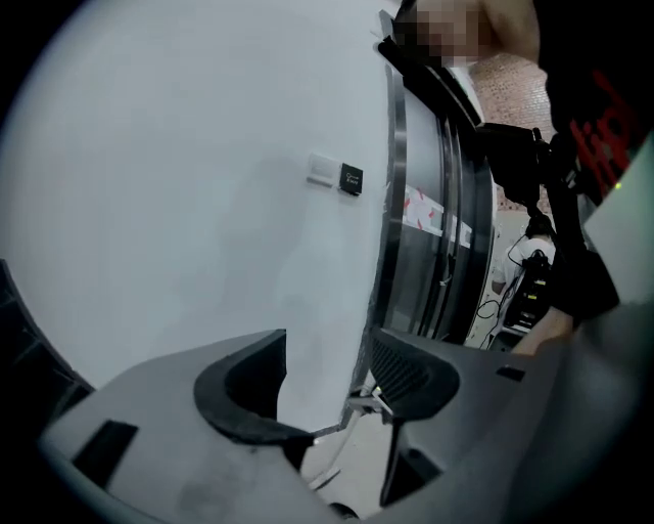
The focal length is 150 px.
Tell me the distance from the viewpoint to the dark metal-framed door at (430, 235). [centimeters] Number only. 96.1
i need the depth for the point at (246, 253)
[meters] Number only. 0.345
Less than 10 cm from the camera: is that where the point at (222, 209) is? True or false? false
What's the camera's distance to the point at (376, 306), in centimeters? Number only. 54.4
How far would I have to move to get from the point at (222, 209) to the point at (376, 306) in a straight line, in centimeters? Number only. 56.5
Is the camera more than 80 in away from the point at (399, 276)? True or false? false
